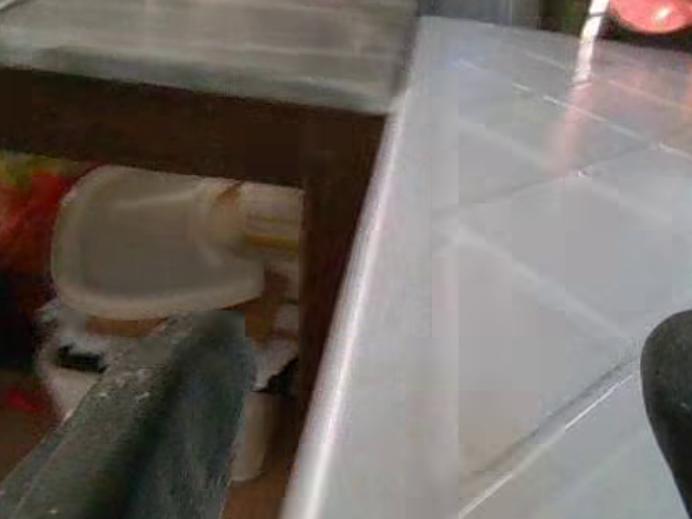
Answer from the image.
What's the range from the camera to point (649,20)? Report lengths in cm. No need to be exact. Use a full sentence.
Looking through the camera, point (649,20) is about 70 cm away.
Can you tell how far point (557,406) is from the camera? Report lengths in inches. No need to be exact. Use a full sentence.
The distance between the lens and point (557,406) is 7 in.
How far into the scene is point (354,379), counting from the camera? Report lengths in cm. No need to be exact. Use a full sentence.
The estimated depth of point (354,379) from the camera is 19 cm.
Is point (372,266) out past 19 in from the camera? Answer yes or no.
No.
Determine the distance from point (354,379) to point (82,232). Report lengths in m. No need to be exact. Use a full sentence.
The segment joining point (354,379) and point (82,232) has a length of 0.97 m.
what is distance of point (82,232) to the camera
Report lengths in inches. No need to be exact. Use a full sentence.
Measured from the camera, point (82,232) is 42 in away.
